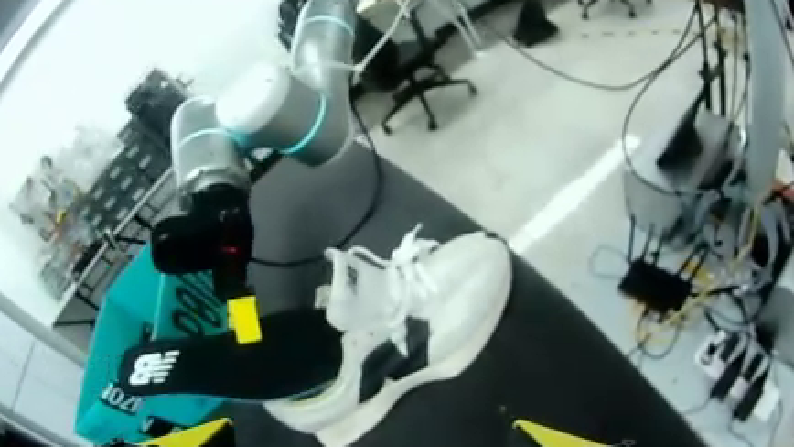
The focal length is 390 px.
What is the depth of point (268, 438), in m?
0.452
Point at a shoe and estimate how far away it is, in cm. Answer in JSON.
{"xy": [416, 314], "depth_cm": 35.3}
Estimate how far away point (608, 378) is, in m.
0.283
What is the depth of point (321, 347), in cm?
34.3
